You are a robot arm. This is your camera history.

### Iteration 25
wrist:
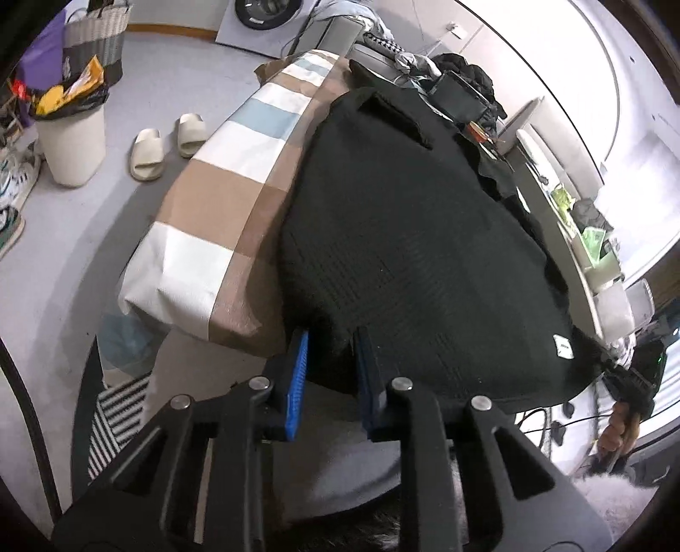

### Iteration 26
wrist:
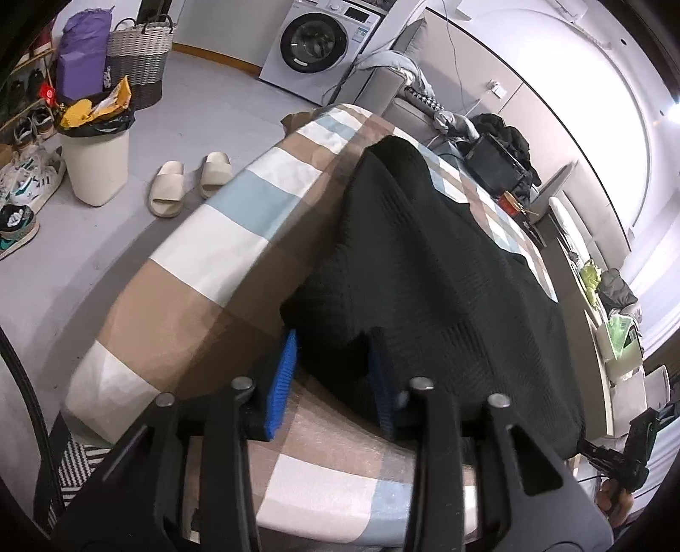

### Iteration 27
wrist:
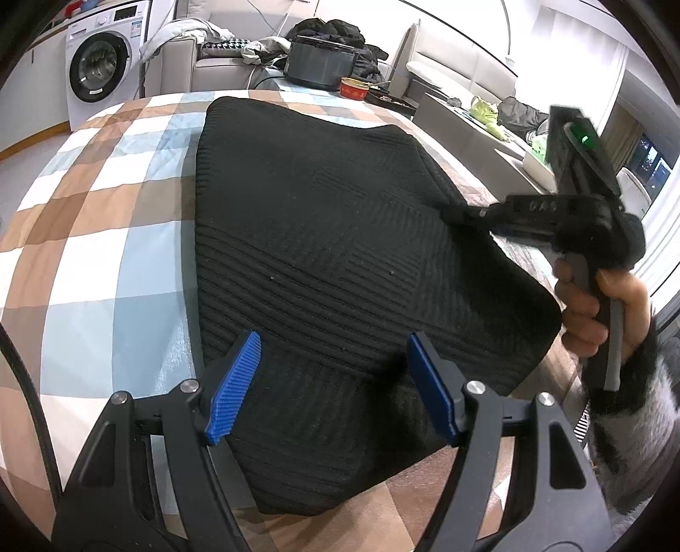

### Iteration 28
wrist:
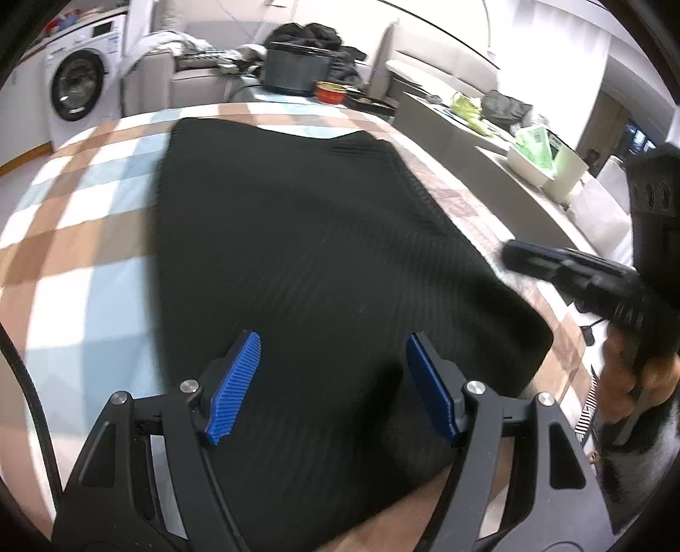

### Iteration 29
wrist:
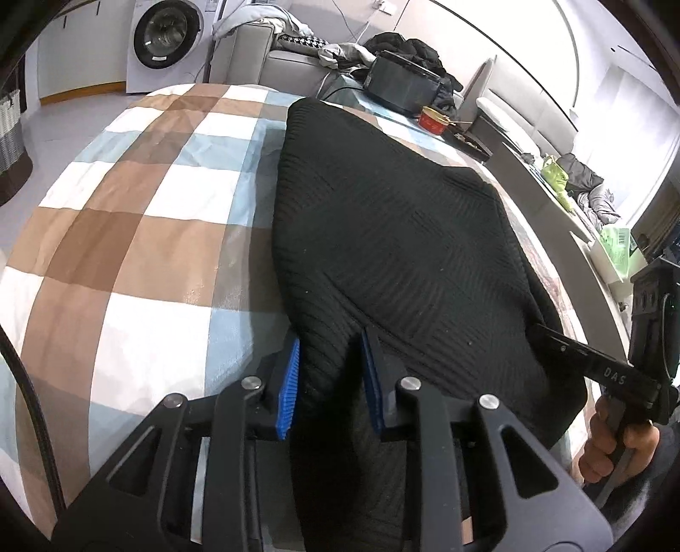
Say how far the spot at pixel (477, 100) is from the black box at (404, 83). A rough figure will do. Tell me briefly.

That's roughly 187 cm.

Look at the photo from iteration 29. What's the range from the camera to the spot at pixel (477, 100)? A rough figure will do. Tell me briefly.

Its depth is about 192 cm.

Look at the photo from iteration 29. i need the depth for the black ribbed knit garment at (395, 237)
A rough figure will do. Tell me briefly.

19 cm.

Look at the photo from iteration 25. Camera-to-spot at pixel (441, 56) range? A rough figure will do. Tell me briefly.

I'd estimate 179 cm.

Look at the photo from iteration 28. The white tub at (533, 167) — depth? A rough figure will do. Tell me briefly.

44 cm.

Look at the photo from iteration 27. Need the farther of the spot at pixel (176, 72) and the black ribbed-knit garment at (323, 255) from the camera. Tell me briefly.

That's the spot at pixel (176, 72).

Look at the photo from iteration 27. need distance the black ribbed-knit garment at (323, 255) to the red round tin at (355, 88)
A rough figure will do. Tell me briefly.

106 cm

